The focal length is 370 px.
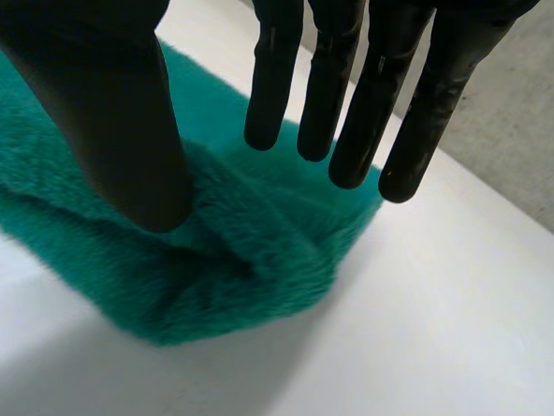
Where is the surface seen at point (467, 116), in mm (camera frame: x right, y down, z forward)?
(284, -136, 546)

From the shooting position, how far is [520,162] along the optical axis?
1.719 feet

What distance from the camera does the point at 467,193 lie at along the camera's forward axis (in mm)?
468

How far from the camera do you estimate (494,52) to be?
506 millimetres

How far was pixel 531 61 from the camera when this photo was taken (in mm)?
487

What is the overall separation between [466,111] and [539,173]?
0.133 metres

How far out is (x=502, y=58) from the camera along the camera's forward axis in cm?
50.4

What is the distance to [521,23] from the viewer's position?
48.3 cm

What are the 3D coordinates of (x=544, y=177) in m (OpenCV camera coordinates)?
(0.376, -0.043, 0.513)

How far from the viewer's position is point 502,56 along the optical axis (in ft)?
1.651

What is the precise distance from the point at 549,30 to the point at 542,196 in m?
0.219

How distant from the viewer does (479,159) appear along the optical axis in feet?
1.809

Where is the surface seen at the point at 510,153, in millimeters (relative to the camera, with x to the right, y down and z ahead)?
(337, -79, 528)

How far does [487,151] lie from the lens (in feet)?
1.783
